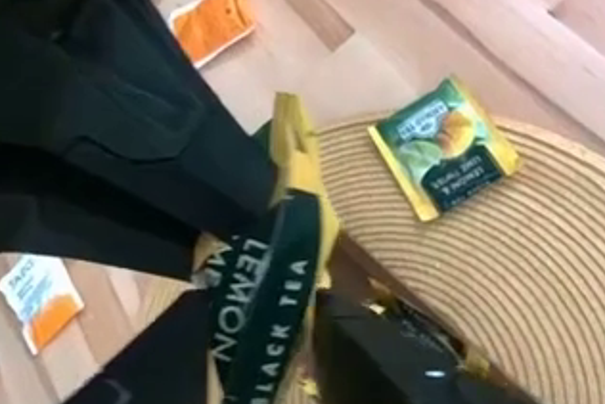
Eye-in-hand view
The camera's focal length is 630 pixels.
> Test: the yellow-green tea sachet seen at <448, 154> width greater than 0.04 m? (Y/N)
Y
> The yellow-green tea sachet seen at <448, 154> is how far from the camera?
0.381 m
